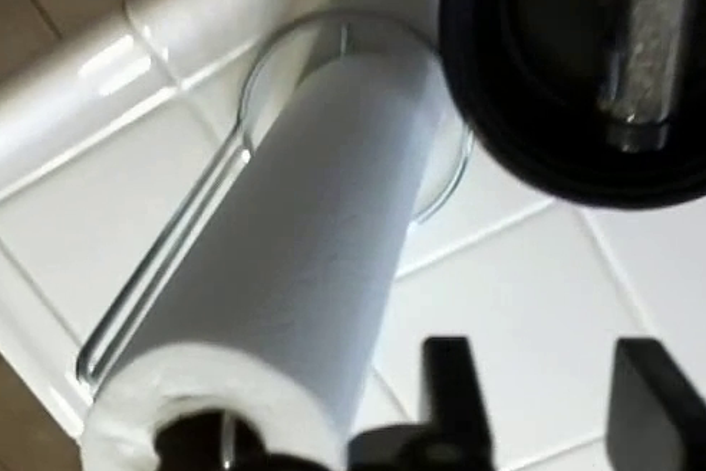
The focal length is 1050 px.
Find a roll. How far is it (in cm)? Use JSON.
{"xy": [254, 342], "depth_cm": 28.5}
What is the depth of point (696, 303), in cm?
58.8
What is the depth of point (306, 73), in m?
0.55
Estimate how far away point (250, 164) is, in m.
0.41
